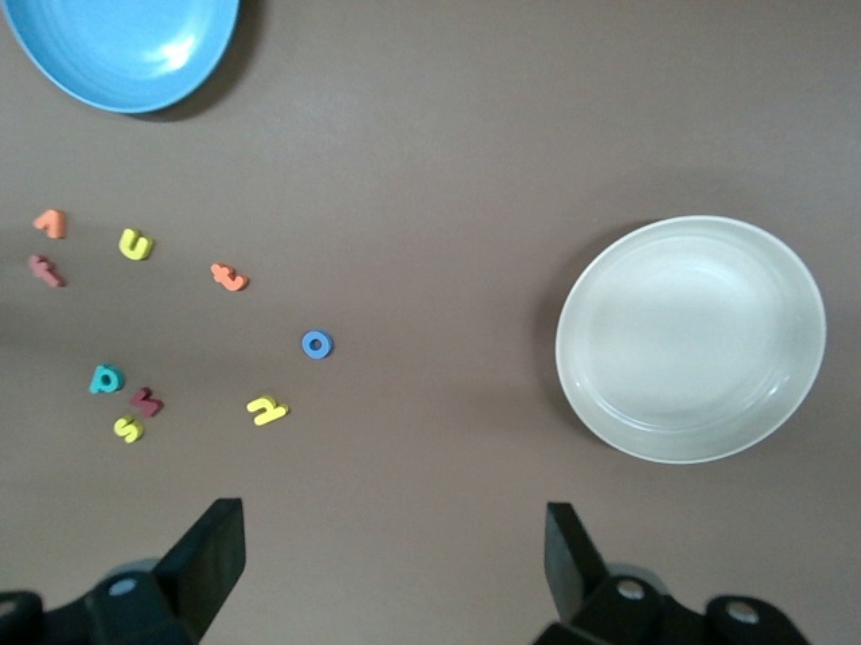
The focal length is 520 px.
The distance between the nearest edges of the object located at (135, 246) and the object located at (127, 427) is 16 centimeters.
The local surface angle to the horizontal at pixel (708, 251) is 17 degrees.
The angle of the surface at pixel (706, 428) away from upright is 64 degrees.
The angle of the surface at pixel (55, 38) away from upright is 61 degrees.
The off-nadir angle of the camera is 15 degrees.
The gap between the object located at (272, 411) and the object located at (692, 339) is 24 centimeters.
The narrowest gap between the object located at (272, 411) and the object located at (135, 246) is 16 centimeters.
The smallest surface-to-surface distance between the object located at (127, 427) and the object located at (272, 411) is 12 centimeters.
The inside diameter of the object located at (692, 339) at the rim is 19 centimeters.
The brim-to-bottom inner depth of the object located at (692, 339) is 2 centimeters.
